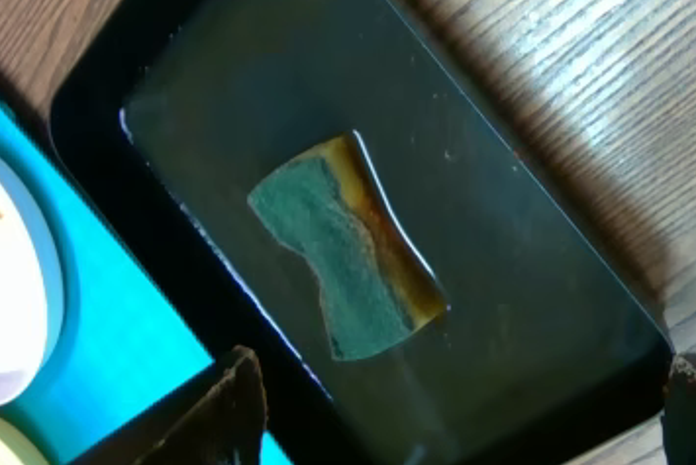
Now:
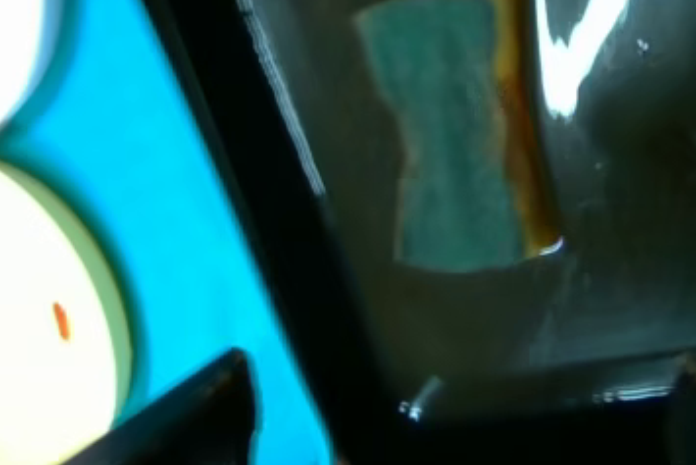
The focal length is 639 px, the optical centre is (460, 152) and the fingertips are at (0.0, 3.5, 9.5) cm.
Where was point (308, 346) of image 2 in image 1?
[298, 448]
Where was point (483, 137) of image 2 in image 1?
[356, 250]
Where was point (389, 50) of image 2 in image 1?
[273, 213]
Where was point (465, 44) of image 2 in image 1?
[316, 192]
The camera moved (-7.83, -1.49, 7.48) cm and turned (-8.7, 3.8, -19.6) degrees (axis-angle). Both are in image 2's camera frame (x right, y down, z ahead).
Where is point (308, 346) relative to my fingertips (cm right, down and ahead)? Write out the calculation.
In image 1: (298, 448)
Lens distortion: small
Without the rotation = (298, 448) rotated by (8.7, -3.8, 19.6) degrees = (190, 269)
Shift in x = 190 - 308 = -118 px
Pixels from centre = 190 - 460 = -270 px
Depth = (focal length * move right - pixels from centre * move ahead) / shift = (639 * (-7.83) - (-270) * 7.48) / (-118) = (-5003.37 - (-2019.6)) / (-118) = -2983.77 / (-118) = 25.3 cm
Right of the camera = (x - centre x) * depth / focal length = (308 - 460) * 25.3 / 639 = -6.0 cm
Down from the camera = (y - centre y) * depth / focal length = (346 - 152) * 25.3 / 639 = 7.7 cm
Offset = (right, down, depth) - fingertips = (-6.0, 7.7, 25.3) - (0.0, 3.5, 9.5) = (-6.0, 4.2, 15.8) cm
Between the fingers? no
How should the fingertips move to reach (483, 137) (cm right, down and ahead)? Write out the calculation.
In image 1: (356, 250)
Lens distortion: small
Without the rotation = (356, 250) rotated by (8.7, -3.8, 19.6) degrees = (303, 107)
Shift in x = 303 - 483 = -180 px
Pixels from centre = 303 - 460 = -157 px
Depth = (focal length * move right - pixels from centre * move ahead) / shift = (639 * (-7.83) - (-157) * 7.48) / (-180) = (-5003.37 - (-1174.36)) / (-180) = -3829.01 / (-180) = 21.3 cm
Right of the camera = (x - centre x) * depth / focal length = (483 - 460) * 21.3 / 639 = 0.8 cm
Down from the camera = (y - centre y) * depth / focal length = (137 - 152) * 21.3 / 639 = -0.5 cm
Offset = (right, down, depth) - fingertips = (0.8, -0.5, 21.3) - (0.0, 3.5, 9.5) = (0.8, -4.0, 11.8) cm
Between the fingers? no
